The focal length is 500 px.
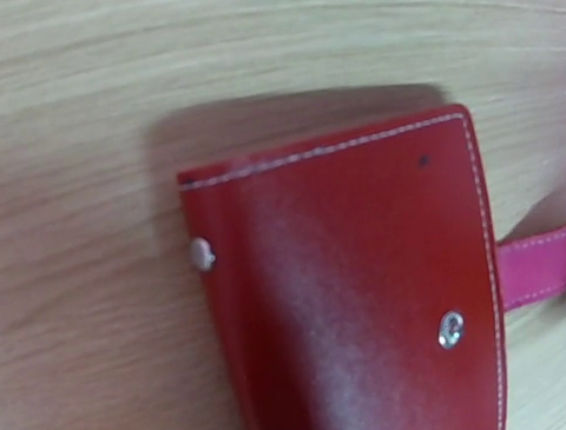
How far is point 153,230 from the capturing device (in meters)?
0.100

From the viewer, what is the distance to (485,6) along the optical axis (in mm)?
133

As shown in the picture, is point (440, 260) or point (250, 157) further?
point (440, 260)

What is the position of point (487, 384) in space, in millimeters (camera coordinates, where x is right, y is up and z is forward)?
(58, -47, 124)

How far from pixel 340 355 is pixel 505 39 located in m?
0.109

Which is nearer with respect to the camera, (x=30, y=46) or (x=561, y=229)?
(x=30, y=46)

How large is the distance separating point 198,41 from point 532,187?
11.0 cm

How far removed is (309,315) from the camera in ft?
0.320

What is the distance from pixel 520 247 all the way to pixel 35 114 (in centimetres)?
13.0

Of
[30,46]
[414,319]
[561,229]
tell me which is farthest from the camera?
[561,229]

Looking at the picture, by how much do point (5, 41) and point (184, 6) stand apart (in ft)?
0.130

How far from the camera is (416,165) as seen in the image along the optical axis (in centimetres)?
10.8

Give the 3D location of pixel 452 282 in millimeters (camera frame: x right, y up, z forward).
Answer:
(41, -16, 114)

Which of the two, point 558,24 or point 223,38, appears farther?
point 558,24

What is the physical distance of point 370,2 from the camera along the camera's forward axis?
0.117 m

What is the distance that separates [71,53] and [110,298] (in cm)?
5.2

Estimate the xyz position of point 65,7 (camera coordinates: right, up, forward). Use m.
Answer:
(-0.045, 0.044, 0.090)

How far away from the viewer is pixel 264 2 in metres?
0.106

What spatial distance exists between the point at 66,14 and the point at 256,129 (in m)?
0.049

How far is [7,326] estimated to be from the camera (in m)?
0.089

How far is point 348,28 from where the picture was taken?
0.377ft

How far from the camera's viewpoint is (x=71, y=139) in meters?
0.092

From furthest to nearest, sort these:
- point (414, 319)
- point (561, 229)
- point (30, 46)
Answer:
1. point (561, 229)
2. point (414, 319)
3. point (30, 46)
